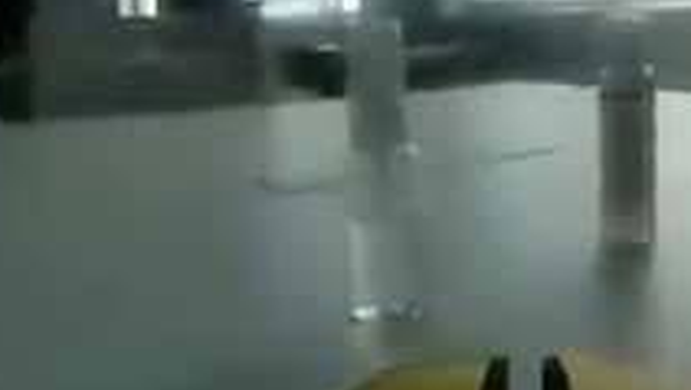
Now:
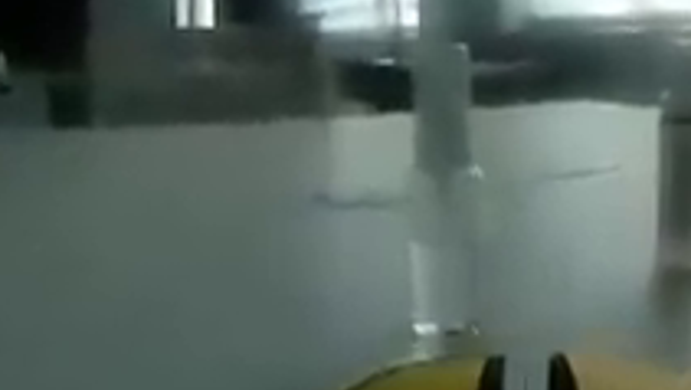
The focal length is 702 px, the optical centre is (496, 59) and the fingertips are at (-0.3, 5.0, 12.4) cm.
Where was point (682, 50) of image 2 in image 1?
[618, 27]
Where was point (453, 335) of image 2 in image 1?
[393, 318]
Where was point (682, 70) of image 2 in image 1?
[619, 47]
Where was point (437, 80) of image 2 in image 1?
[372, 61]
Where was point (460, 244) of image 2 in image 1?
[398, 222]
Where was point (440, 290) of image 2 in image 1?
[378, 268]
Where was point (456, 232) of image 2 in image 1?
[394, 211]
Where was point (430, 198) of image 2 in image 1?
[366, 177]
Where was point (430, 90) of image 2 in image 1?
[364, 70]
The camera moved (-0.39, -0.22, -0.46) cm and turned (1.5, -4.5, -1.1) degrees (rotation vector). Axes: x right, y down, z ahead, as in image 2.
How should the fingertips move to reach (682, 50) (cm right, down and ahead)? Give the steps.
Match in image 1: (618, 27)
Lens distortion: small
With the camera's turn undone = (618, 27) rotated by (-1.5, 4.5, 1.1) degrees = (676, 48)
Shift in x = 676 - 682 = -6 px, too small to triangulate
Depth by eye ≈ 35.3 cm
Right of the camera ≈ 9.6 cm
Down from the camera ≈ -0.4 cm
From the fingertips = (right, down, depth) - fingertips = (9.6, -0.4, 35.3) - (-0.3, 5.0, 12.4) = (9.9, -5.4, 22.9) cm
Between the fingers? no
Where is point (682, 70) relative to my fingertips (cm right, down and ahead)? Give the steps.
Match in image 1: (619, 47)
Lens distortion: small
With the camera's turn undone = (619, 47) rotated by (-1.5, 4.5, 1.1) degrees = (677, 68)
Shift in x = 677 - 682 = -5 px, too small to triangulate
Depth by eye ≈ 35.1 cm
Right of the camera ≈ 9.6 cm
Down from the camera ≈ 0.6 cm
From the fingertips = (right, down, depth) - fingertips = (9.6, 0.6, 35.1) - (-0.3, 5.0, 12.4) = (9.9, -4.4, 22.7) cm
Between the fingers? no
